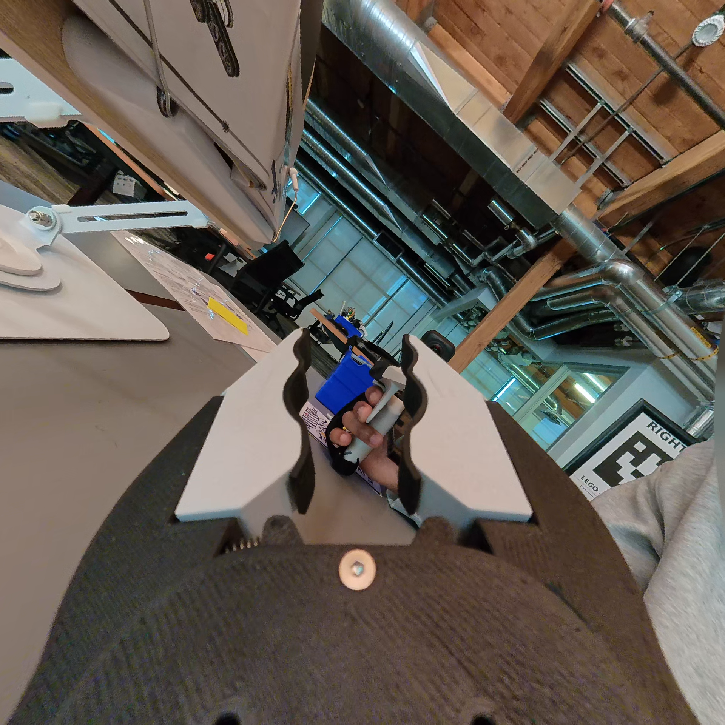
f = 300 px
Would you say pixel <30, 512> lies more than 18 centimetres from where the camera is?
no
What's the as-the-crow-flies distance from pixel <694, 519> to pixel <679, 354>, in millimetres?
approx. 3132 millimetres
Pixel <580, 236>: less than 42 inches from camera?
no
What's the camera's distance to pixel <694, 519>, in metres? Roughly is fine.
approx. 0.30 metres
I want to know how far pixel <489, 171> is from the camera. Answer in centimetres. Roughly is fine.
approx. 256 centimetres
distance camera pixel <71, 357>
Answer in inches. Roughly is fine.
approx. 7 inches
